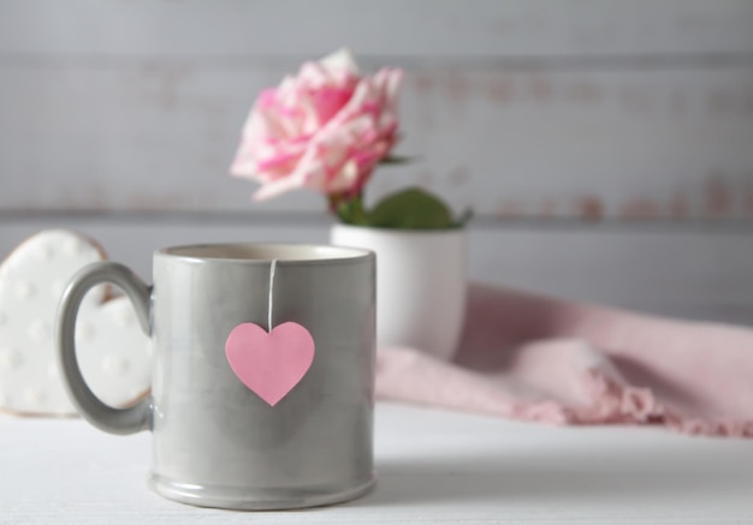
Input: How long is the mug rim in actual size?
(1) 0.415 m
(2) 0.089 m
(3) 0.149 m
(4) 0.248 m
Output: (2)
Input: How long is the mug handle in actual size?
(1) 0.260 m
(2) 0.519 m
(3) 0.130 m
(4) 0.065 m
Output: (4)
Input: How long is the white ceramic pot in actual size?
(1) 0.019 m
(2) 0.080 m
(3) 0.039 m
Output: (2)
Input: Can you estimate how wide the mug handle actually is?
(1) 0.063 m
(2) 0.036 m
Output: (2)
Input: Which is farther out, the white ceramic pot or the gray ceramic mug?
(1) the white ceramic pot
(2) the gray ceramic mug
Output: (1)
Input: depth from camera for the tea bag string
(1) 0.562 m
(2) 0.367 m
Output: (1)
